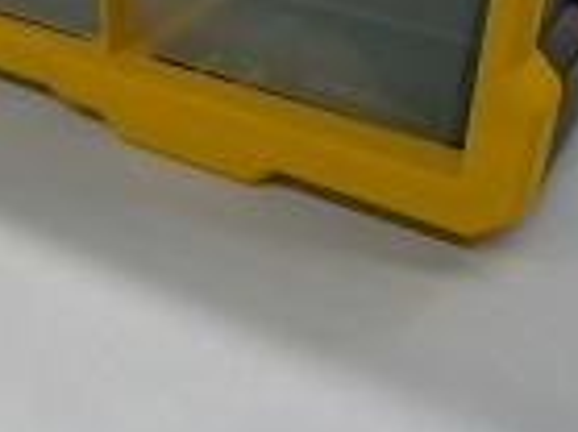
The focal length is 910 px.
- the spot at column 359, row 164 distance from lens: 24.4 cm
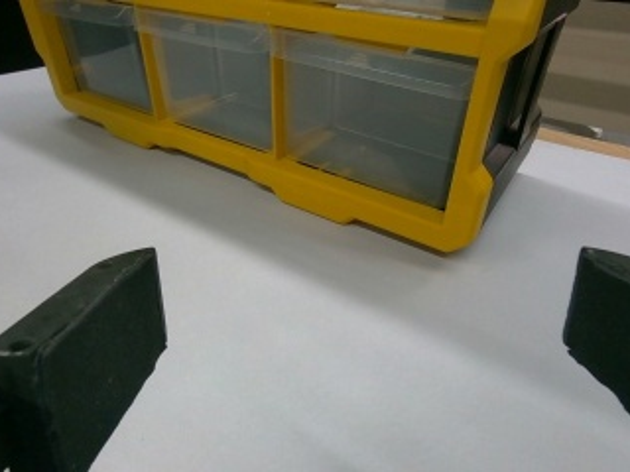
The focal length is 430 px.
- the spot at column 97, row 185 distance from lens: 30.3 cm
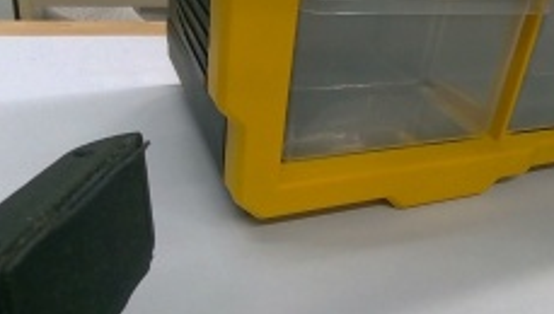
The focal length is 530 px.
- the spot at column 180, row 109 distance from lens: 30.5 cm
